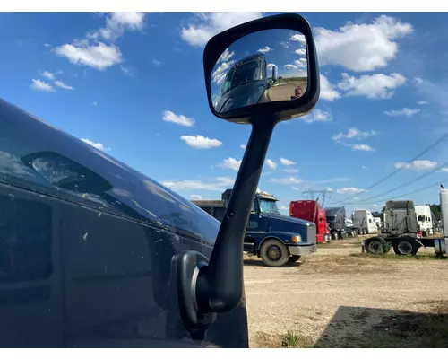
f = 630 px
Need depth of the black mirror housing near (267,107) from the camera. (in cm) Depth: 145.4 cm.
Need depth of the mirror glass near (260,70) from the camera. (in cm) Depth: 150.3 cm.
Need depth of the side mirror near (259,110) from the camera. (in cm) Depth: 146.6 cm.
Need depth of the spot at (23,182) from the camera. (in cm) Depth: 121.1 cm.
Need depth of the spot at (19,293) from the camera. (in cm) Depth: 115.5 cm.
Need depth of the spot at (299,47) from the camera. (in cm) Depth: 149.7 cm.
